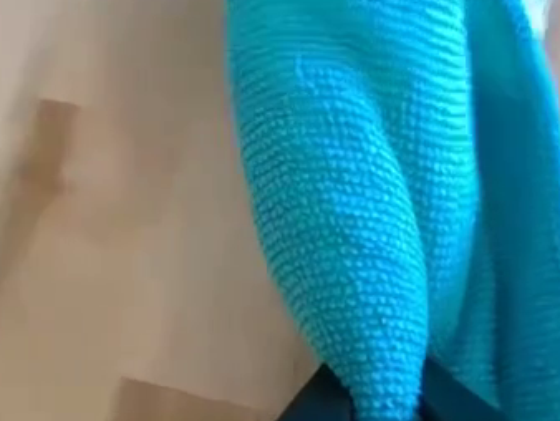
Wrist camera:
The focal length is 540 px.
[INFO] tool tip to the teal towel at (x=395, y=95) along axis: 1 cm
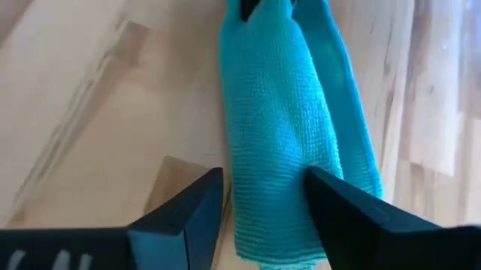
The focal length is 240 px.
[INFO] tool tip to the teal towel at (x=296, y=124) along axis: 1 cm
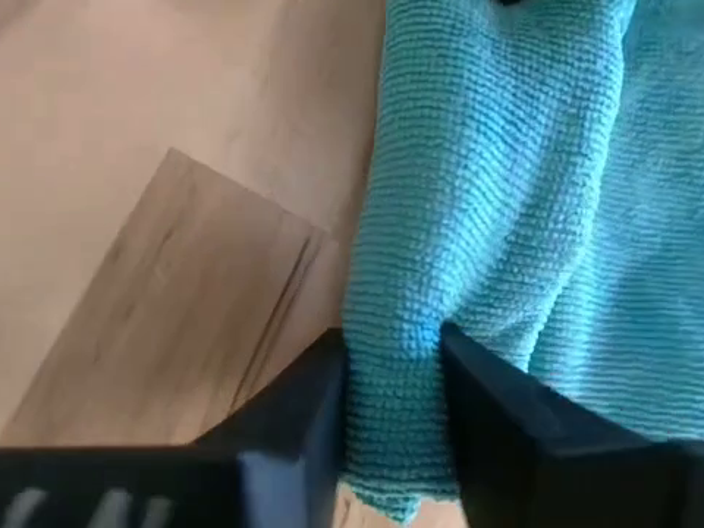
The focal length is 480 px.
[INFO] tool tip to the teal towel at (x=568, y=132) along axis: 2 cm
